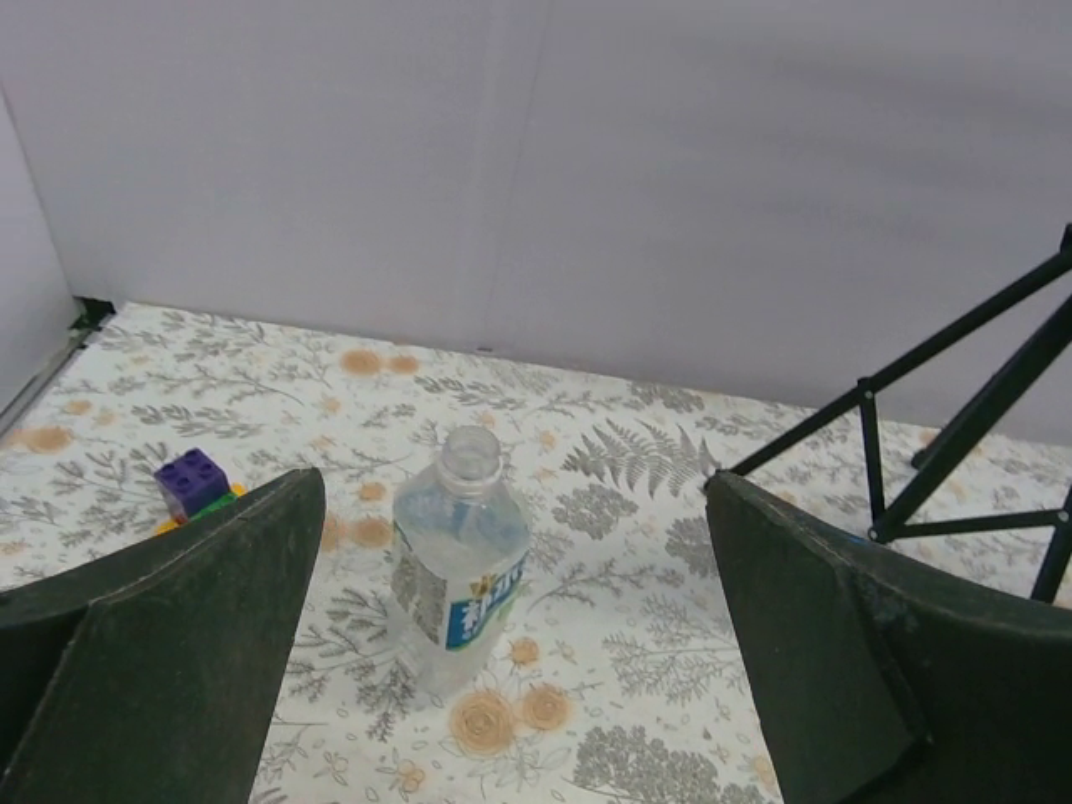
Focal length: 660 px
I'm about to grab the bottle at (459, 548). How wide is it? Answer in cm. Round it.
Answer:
7
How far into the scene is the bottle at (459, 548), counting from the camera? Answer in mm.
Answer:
316
